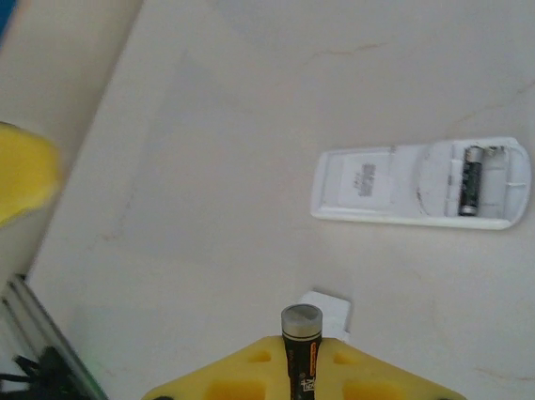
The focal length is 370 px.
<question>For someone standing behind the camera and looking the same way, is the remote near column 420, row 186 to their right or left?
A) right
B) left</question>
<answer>A</answer>
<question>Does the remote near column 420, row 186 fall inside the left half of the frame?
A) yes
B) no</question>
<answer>B</answer>
